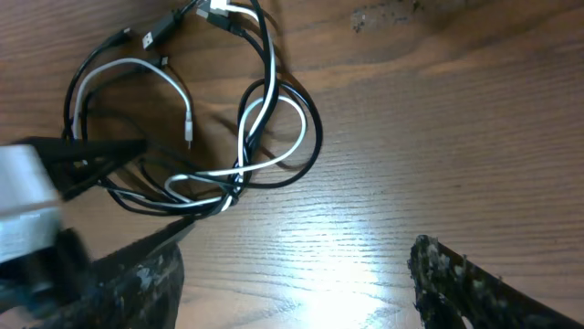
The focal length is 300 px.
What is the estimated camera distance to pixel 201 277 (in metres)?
0.29

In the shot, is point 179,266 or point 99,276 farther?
point 99,276

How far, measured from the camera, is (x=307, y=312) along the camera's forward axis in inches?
10.45

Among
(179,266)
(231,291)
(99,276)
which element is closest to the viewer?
(179,266)

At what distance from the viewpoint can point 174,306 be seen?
0.290 feet

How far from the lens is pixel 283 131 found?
0.24 m

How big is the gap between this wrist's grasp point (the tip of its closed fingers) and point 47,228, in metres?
0.15

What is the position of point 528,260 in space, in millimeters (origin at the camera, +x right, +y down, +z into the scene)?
(167, 68, 205)

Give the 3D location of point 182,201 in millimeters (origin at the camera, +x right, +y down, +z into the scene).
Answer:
(-98, 35, 272)

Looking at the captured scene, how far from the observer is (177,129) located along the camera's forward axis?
0.866ft

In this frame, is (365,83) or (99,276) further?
(365,83)

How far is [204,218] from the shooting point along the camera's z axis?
0.28m

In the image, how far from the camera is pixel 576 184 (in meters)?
0.19

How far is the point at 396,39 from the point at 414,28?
13 mm

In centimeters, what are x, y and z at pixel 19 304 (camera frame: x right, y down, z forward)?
(-14.9, 7.8, 16.3)

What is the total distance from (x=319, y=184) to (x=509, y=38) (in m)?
0.16

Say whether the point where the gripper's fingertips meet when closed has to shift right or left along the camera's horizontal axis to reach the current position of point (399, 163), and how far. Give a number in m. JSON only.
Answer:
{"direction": "right", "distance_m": 0.080}

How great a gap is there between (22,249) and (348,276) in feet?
0.71

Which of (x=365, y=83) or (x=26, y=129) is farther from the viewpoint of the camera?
(x=26, y=129)

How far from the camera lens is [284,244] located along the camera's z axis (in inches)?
10.14

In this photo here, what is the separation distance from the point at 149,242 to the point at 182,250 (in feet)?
0.33

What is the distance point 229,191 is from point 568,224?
0.24 meters

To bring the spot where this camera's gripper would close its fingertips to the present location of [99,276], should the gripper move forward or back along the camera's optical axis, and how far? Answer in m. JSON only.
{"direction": "forward", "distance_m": 0.076}

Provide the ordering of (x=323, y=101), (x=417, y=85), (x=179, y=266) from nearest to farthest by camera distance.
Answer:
(x=179, y=266)
(x=417, y=85)
(x=323, y=101)

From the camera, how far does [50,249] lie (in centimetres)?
16.8

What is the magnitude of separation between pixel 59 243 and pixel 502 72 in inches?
11.46

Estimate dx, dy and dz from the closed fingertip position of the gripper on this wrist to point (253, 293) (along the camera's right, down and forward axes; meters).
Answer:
(-0.034, 0.088, 0.184)
